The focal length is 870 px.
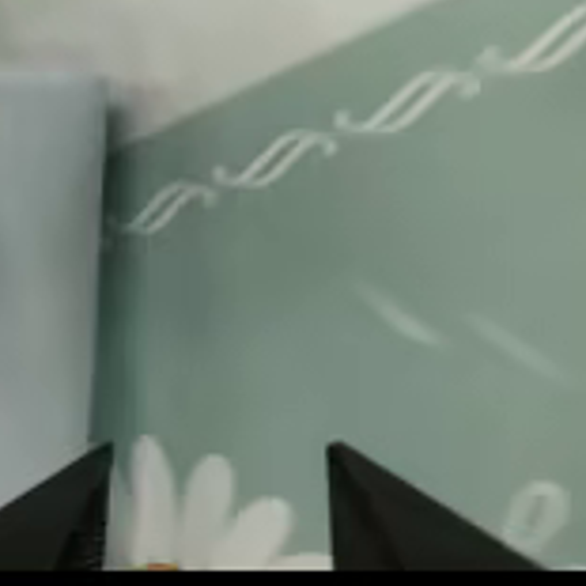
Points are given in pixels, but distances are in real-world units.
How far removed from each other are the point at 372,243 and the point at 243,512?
0.291ft

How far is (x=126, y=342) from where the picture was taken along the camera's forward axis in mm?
248

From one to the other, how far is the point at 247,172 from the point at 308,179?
0.054ft

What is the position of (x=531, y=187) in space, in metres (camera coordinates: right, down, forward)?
(0.052, -0.023, 0.196)

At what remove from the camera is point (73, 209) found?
23.7 centimetres

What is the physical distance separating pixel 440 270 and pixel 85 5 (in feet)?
0.378

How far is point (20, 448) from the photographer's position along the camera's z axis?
26.5 cm

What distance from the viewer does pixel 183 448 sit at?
24.9 centimetres

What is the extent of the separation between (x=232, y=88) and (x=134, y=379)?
8.9 cm

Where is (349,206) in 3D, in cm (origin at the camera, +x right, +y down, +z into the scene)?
(1.4, -2.1, 21.2)

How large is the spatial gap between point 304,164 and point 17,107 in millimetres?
83

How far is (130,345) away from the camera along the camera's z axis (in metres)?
0.248

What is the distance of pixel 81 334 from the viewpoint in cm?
25.0

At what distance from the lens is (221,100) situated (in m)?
0.218

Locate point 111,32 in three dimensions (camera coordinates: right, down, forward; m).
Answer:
(-0.048, -0.069, 0.225)

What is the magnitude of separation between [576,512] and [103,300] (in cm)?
13.6

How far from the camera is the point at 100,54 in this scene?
22.7 centimetres

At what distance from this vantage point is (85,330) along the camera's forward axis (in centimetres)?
25.0
